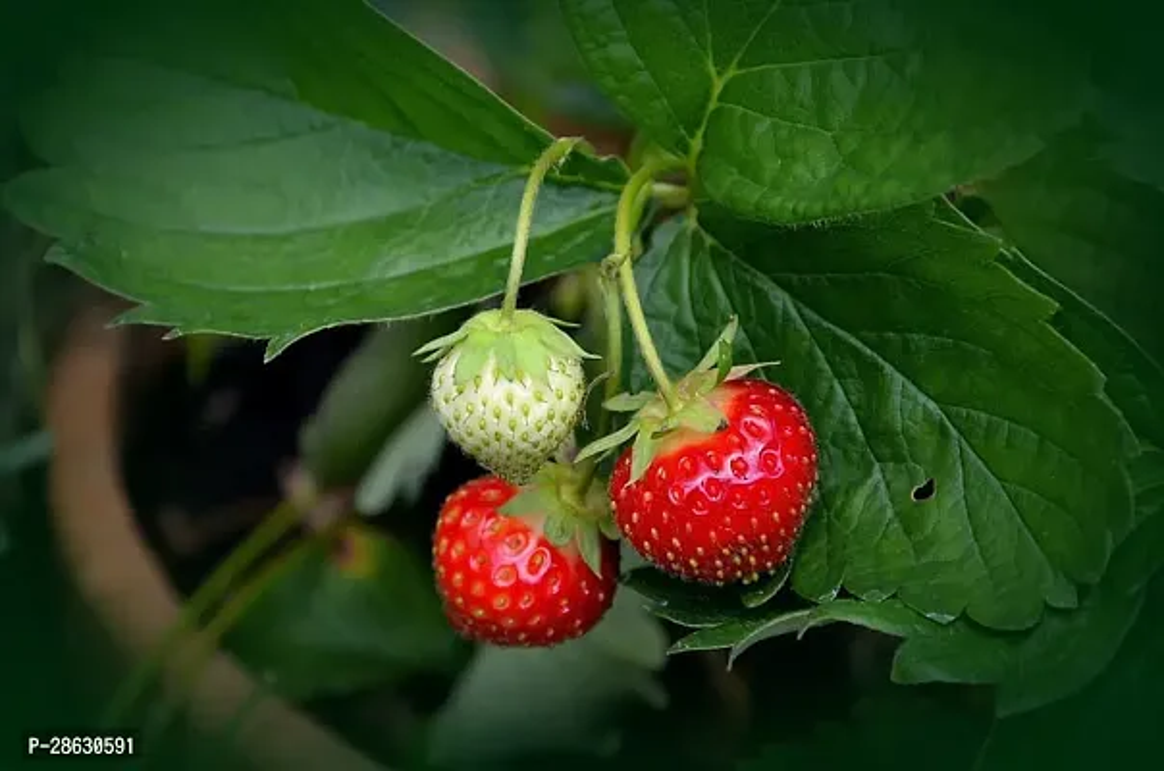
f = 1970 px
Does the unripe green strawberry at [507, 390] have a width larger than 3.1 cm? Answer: no
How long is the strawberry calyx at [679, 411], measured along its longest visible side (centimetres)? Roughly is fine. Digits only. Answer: 3
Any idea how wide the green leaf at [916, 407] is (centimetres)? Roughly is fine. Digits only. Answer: 5
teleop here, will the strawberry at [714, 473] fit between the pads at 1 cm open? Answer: no
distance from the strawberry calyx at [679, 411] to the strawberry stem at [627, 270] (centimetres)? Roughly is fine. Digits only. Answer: 2
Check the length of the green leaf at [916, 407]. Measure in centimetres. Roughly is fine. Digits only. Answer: 8
